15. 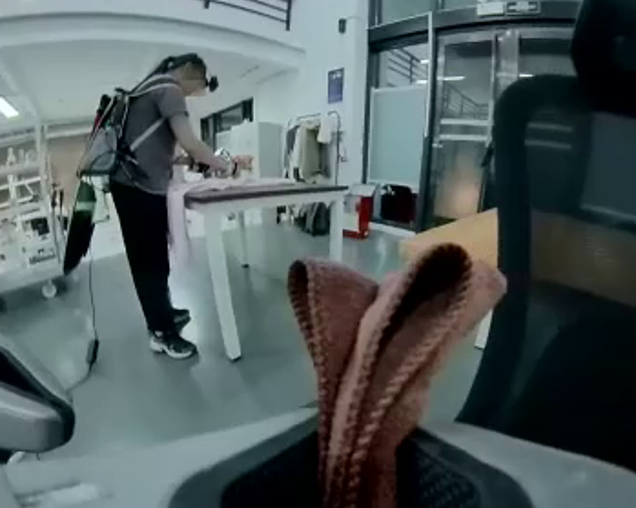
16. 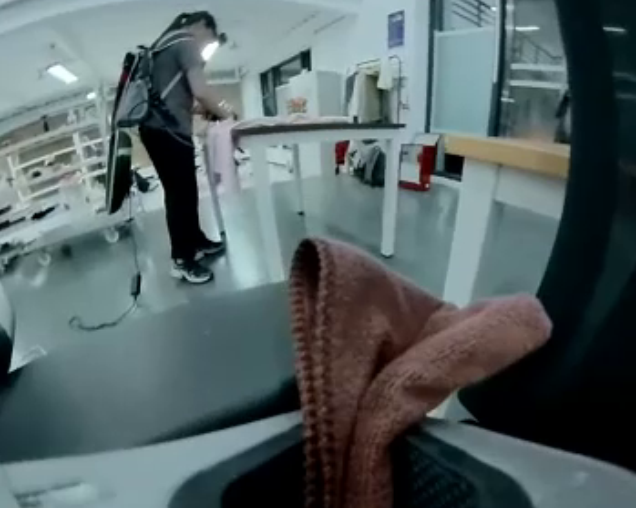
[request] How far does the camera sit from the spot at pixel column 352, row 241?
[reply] 1.82 m from the camera.
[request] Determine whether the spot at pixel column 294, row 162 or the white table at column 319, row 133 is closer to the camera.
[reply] Going with the white table at column 319, row 133.
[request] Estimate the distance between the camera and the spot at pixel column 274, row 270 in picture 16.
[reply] I'd estimate 1.21 m.
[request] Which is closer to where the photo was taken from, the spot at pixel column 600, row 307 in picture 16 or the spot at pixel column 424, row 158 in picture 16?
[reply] The spot at pixel column 600, row 307 in picture 16, it seems.
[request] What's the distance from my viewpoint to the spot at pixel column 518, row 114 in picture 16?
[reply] Roughly 2.12 m from the viewpoint.
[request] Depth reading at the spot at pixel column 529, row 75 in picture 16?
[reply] Approximately 1.90 m.
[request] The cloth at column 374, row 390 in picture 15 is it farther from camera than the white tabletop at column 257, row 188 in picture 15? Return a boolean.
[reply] False
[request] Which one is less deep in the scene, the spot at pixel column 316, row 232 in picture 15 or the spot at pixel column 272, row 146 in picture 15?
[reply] The spot at pixel column 316, row 232 in picture 15 is closer.
